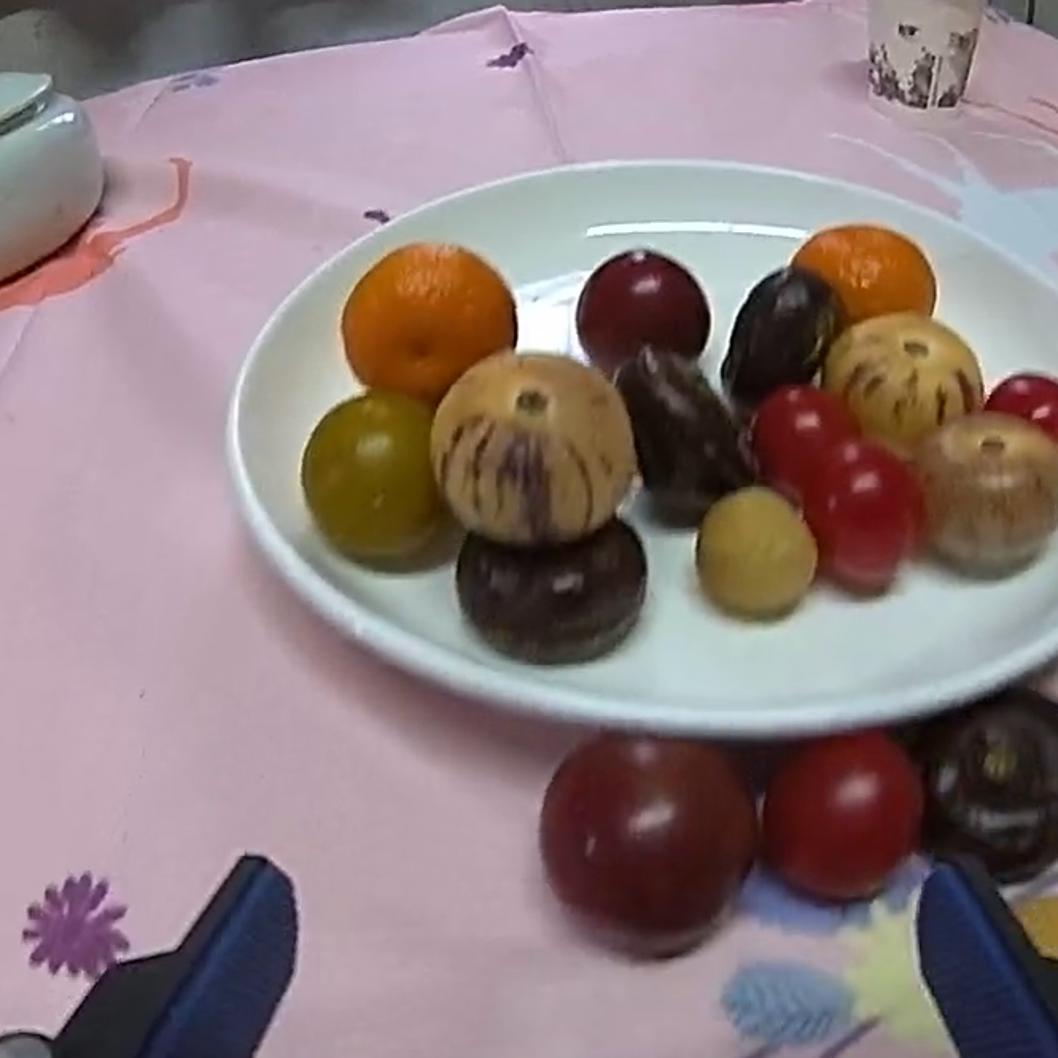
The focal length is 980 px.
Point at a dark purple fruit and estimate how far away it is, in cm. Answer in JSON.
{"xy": [1011, 783], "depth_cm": 18.0}
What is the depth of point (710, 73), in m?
0.50
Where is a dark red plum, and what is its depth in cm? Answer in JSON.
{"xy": [648, 847], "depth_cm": 16.1}
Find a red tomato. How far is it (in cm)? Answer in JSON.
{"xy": [844, 815], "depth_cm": 17.2}
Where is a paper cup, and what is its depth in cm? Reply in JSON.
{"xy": [923, 35], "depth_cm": 43.2}
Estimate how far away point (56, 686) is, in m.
0.22
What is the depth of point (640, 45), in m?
0.54
